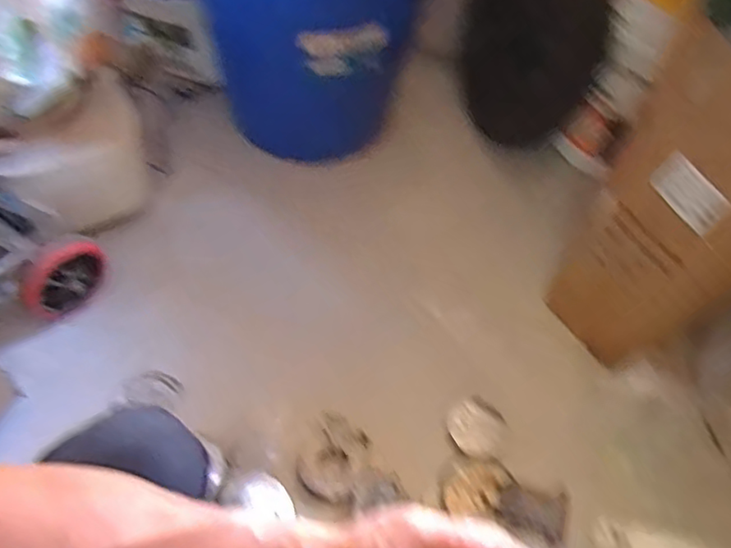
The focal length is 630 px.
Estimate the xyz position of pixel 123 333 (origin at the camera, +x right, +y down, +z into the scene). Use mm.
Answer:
(-434, 107, 1128)

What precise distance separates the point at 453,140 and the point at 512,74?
17.8 centimetres

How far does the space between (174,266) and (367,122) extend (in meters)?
0.49

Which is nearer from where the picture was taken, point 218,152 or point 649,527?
point 649,527

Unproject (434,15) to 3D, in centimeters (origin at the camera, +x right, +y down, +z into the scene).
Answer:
(14.9, -55.7, 135.2)

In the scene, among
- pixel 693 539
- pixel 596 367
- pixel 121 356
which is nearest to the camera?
pixel 693 539

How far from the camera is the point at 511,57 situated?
4.193 feet

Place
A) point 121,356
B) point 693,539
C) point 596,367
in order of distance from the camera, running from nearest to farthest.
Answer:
point 693,539
point 596,367
point 121,356

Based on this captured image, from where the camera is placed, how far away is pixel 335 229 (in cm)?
139.4

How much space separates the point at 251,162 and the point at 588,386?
0.81 meters

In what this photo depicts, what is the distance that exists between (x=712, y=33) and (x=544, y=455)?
0.65m

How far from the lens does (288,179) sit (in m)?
1.35

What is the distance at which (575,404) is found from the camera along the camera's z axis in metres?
1.00

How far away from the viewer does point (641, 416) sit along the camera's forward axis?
3.112 feet

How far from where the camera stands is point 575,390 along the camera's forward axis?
1.01 metres

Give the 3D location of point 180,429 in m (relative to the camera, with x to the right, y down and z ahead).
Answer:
(-0.156, 0.131, 0.528)

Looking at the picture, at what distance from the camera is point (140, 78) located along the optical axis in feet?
4.17

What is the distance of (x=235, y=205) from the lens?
131.6 centimetres

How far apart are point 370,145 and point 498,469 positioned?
0.76 meters

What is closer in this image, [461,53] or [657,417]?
[657,417]

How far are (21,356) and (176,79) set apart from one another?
63.6 centimetres

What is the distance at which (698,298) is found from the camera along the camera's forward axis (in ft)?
2.99

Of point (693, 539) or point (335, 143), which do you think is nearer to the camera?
point (693, 539)
